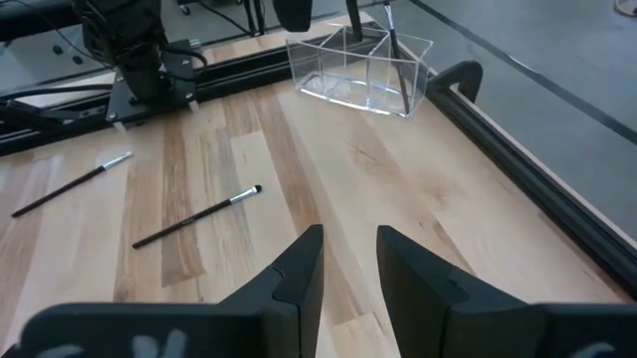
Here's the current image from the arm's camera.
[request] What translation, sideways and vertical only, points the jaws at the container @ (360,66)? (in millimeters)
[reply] 40 millimeters to the right / 48 millimeters up.
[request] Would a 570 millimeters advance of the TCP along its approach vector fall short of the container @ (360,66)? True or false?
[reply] False.
